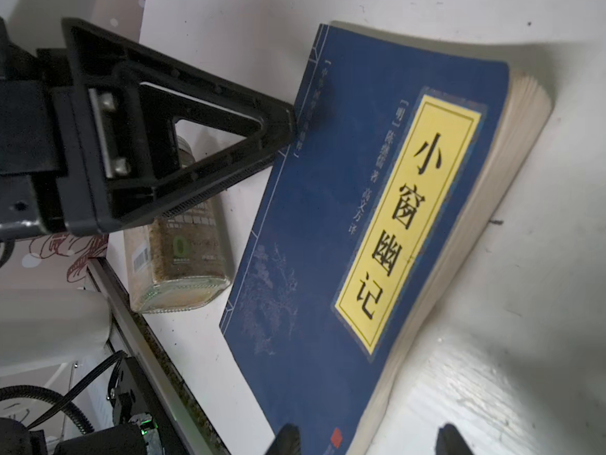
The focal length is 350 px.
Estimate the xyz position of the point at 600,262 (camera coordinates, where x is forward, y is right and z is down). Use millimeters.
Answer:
(90, 88, 10)

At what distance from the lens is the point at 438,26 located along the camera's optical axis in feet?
0.450

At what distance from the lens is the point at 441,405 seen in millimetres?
128

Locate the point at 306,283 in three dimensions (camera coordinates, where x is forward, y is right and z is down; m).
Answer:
(0.172, 0.003, 0.026)

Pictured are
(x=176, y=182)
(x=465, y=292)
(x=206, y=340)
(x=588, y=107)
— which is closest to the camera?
(x=588, y=107)

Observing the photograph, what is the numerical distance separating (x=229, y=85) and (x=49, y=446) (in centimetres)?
30.7

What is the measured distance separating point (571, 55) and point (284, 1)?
0.566 feet

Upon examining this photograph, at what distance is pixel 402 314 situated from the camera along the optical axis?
0.410ft

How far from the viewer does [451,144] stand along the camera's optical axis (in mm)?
111

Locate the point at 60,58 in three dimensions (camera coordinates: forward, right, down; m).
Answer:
(0.147, -0.085, -0.056)

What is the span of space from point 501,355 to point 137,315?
1.345ft

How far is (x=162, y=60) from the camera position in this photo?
0.472 ft

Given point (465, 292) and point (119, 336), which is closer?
point (465, 292)

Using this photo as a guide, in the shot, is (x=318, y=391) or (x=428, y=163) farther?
(x=318, y=391)

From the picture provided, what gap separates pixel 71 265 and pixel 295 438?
557mm

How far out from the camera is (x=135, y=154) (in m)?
0.146

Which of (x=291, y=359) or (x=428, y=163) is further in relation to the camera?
(x=291, y=359)

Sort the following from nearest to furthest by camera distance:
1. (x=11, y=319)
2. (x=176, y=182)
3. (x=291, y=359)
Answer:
1. (x=176, y=182)
2. (x=291, y=359)
3. (x=11, y=319)

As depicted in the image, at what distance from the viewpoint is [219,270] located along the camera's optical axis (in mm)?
246

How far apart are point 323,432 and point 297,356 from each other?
35mm

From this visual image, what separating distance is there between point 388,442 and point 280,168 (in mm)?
137

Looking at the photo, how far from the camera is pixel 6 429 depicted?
0.275 meters

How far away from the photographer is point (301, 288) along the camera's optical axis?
0.574 feet
